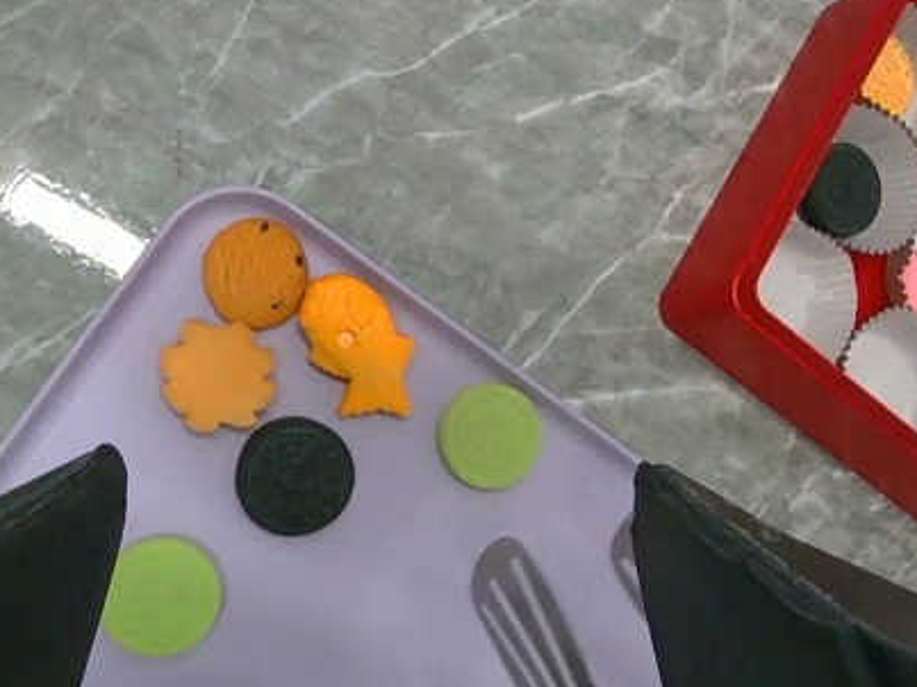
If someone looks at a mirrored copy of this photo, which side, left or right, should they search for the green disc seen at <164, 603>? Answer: right
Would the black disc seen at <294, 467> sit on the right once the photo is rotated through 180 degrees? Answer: yes
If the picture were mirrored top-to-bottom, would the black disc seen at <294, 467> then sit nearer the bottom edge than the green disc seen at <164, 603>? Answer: yes
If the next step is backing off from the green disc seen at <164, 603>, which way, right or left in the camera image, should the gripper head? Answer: right
